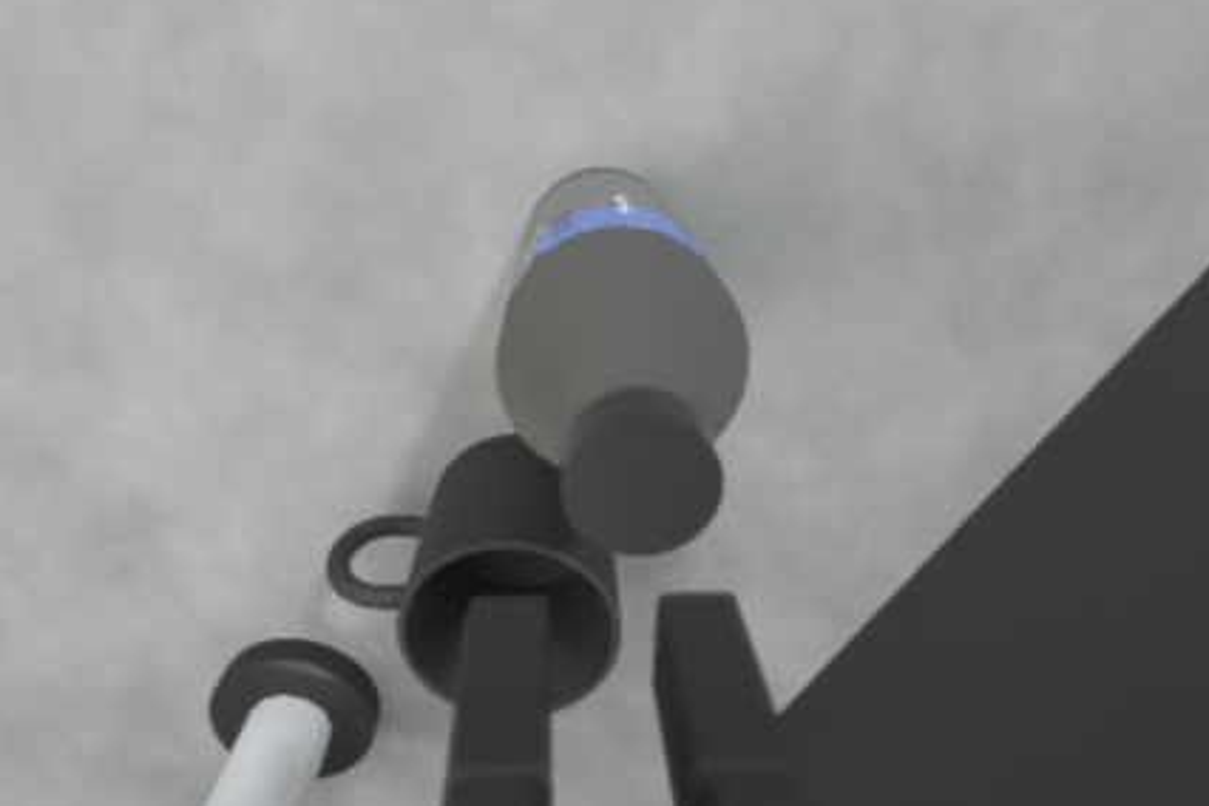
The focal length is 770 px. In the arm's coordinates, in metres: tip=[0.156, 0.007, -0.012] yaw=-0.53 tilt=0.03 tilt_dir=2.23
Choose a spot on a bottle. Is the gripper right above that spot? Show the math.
Bottle: at (611, 339)
Where the gripper would land: (592, 473)
Offset right in the image ≈ 0.004 m
Offset up in the image ≈ 0.014 m
Image right, in the arm's axes = (cos(yaw), sin(yaw)) = (cos(-0.53), sin(-0.53)) = (0.863, -0.506)
Image up, in the arm's axes = (-sin(yaw), cos(yaw)) = (0.506, 0.863)
Move = offset right · image right + offset up · image up = 0.004 · (0.863, -0.506) + 0.014 · (0.506, 0.863) = (0.011, 0.010) m
Goal = tip + move = (0.156, 0.007) + (0.011, 0.010) = (0.167, 0.017) m
Distance to move = √(0.011² + 0.010²) = 0.015 m
Lined up (within 0.02 m)? 0.015 < 0.02, so yes
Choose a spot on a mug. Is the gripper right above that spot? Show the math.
Mug: at (489, 515)
Where the gripper would land: (592, 473)
Offset right in the image ≈ -0.035 m
Offset up in the image ≈ -0.089 m
Image right, in the arm's axes = (cos(yaw), sin(yaw)) = (cos(-0.53), sin(-0.53)) = (0.863, -0.506)
Image up, in the arm's axes = (-sin(yaw), cos(yaw)) = (0.506, 0.863)
Move = offset right · image right + offset up · image up = -0.035 · (0.863, -0.506) + (-0.089) · (0.506, 0.863) = (-0.075, -0.059) m
Goal = tip + move = (0.156, 0.007) + (-0.075, -0.059) = (0.081, -0.052) m
Distance to move = √((-0.075)² + (-0.059)²) = 0.095 m
Lined up (within 0.02 m)? 0.095 ≥ 0.02, so no
